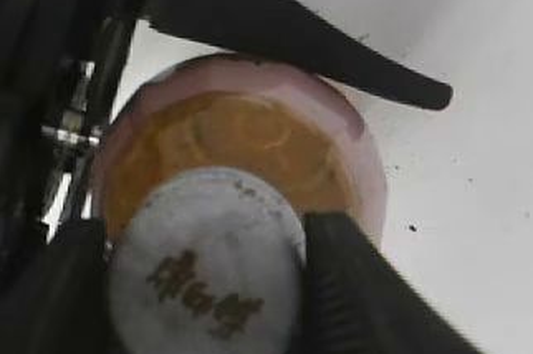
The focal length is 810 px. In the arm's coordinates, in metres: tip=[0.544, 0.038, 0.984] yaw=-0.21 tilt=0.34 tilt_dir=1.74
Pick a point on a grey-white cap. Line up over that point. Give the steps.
Grey-white cap: pixel (207, 275)
Spot straight below the gripper: (208, 279)
Gap right in the picture ≈ 0.001 m
Gap up in the picture ≈ 0.004 m
Picture right, in the arm's axes = (cos(yaw), sin(yaw)) = (cos(-0.21), sin(-0.21)) = (0.978, -0.208)
Picture up, in the arm's axes = (-sin(yaw), cos(yaw)) = (0.208, 0.978)
Move = gap right × picture right + gap up × picture up = 0.001 × (0.978, -0.208) + 0.004 × (0.208, 0.978) = (0.002, 0.004) m
Goal = tip + move = (0.544, 0.038) + (0.002, 0.004) = (0.546, 0.042) m
Distance to move = √(0.002² + 0.004²) = 0.004 m
Lined up already (within 0.02 m)? 0.004 < 0.02, so yes
